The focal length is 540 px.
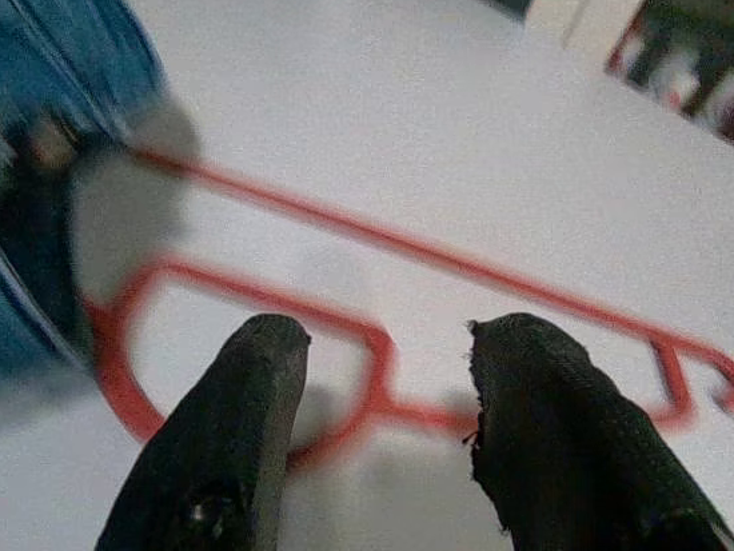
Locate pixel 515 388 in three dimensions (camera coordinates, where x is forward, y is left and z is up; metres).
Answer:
(0.082, -0.022, -0.017)

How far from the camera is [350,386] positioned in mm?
146

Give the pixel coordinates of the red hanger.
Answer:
(378,351)

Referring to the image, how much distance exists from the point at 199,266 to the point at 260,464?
10.7 cm

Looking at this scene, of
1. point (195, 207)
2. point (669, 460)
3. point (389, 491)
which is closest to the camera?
point (669, 460)

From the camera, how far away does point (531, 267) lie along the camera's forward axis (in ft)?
0.72

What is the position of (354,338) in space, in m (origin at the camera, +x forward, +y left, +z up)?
(0.160, 0.004, -0.019)

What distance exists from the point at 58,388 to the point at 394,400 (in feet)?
0.27

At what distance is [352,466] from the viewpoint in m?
0.13

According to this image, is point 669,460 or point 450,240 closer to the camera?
point 669,460

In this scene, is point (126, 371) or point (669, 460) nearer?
point (669, 460)

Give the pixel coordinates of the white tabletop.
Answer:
(363,98)

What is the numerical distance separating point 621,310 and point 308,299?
13.0 cm

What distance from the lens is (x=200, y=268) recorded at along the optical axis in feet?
0.53

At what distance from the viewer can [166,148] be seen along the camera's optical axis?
0.20 metres

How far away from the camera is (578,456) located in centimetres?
6.6

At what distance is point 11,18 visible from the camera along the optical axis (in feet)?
0.60

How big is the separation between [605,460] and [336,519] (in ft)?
0.23

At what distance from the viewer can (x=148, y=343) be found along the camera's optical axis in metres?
0.14
